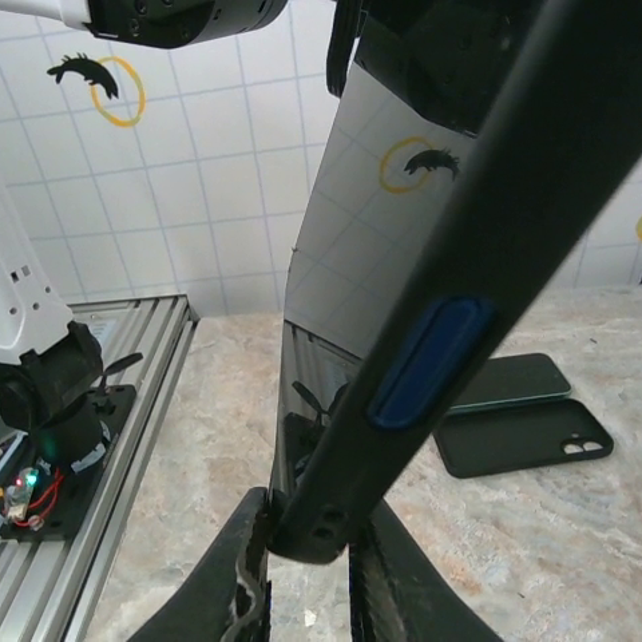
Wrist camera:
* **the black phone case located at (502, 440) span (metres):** 0.152
